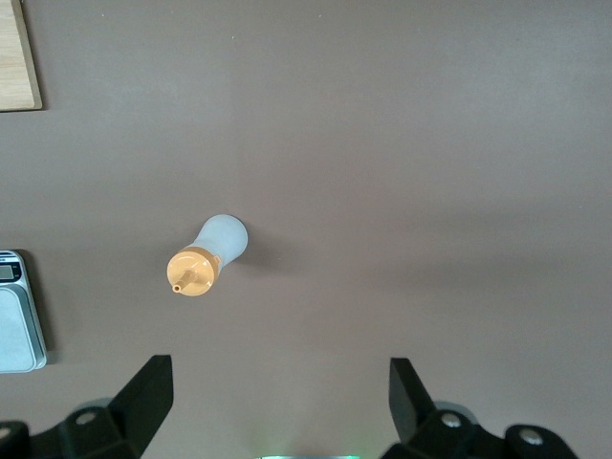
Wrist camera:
I need to move sideways to line up with the bottle at <194, 268>, and the move is 0.110 meters to the left.
Depth-wise, along the approach, the bottle at <194, 268> lies in front of the fingers by 0.238 meters.
